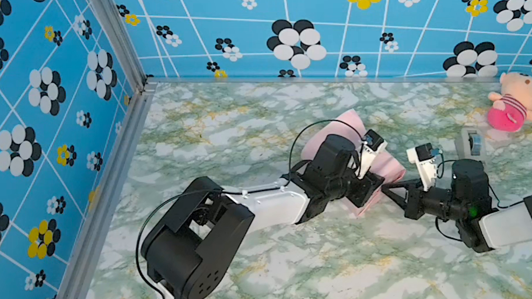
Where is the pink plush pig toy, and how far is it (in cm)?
(520, 98), 109.5 cm
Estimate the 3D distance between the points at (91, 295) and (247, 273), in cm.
31.1
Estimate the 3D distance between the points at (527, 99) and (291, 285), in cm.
73.7
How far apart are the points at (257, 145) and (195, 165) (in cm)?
15.8
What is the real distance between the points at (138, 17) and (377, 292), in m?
0.88
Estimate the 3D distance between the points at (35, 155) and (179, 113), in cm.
37.7
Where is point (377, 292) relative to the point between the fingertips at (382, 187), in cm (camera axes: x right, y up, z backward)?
-2.1, -19.9, 7.9
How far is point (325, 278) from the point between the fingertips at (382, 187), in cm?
22.5
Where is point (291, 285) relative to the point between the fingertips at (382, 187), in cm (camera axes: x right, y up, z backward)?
-19.4, -18.8, 6.8
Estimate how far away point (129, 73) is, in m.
1.22
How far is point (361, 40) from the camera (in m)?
1.17
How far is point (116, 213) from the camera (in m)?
0.97
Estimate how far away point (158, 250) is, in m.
0.51
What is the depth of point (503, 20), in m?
1.12
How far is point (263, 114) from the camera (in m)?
1.15
